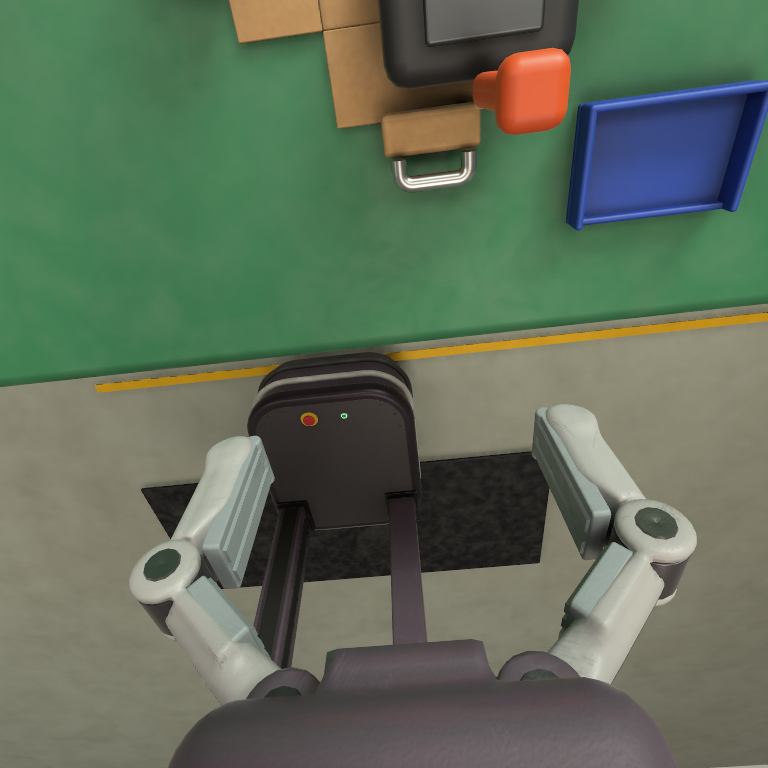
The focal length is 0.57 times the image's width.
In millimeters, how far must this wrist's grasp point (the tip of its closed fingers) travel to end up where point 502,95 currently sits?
161

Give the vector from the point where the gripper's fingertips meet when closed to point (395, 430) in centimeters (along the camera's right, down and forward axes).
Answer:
(2.9, 11.7, 115.7)

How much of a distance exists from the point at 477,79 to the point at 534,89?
92 millimetres

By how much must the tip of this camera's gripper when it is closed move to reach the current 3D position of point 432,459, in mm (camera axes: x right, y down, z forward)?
(181, 272, 1591)

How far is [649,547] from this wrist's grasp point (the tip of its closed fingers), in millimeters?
61

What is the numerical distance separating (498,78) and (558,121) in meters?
0.031

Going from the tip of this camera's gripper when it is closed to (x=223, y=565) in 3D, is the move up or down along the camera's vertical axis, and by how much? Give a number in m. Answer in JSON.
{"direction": "down", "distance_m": 0.022}

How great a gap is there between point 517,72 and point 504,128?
0.067 feet

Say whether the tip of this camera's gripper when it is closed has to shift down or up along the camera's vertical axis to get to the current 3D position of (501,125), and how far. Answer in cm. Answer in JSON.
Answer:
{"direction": "up", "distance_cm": 12.9}

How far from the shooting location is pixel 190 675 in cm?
265.9

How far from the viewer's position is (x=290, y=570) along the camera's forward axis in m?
1.239

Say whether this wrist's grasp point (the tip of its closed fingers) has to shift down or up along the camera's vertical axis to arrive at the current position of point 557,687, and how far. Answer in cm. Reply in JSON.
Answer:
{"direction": "down", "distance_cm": 2.0}

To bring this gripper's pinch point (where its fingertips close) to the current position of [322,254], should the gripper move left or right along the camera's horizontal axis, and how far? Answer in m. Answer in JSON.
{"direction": "left", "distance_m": 0.060}

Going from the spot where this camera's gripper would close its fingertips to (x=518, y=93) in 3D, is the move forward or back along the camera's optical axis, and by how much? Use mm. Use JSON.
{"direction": "forward", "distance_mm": 67}

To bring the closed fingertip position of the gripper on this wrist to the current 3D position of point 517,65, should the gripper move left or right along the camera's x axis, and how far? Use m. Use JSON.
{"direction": "right", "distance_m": 0.050}

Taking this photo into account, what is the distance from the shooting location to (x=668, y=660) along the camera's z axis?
8.657 ft

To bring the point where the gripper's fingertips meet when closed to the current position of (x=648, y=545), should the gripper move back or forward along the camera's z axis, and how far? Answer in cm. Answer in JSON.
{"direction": "back", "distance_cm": 4.2}

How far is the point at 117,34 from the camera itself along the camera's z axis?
317 mm

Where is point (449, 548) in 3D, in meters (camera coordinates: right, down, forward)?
(0.290, 0.727, 1.985)

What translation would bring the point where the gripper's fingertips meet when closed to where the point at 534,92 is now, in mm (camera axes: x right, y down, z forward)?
(59, -136, 67)
